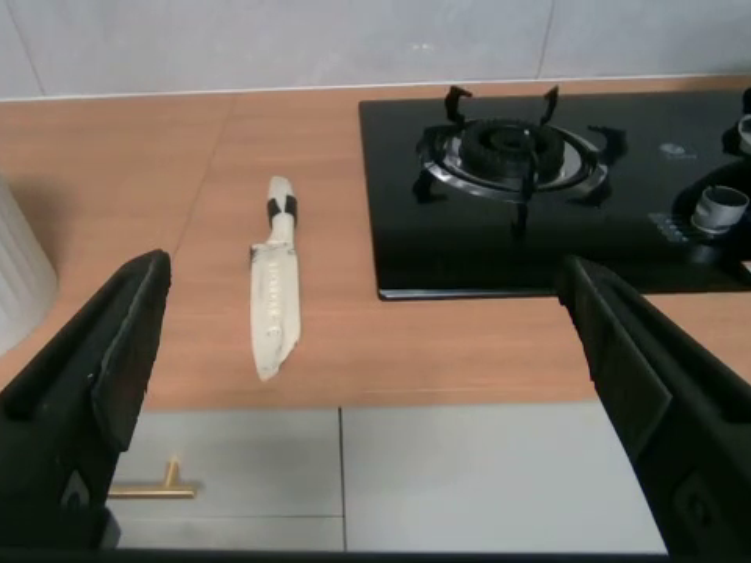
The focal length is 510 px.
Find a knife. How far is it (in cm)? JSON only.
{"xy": [274, 255], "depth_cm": 46.1}
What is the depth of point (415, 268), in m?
0.465
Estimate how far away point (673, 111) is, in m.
0.670
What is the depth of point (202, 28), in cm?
76.6
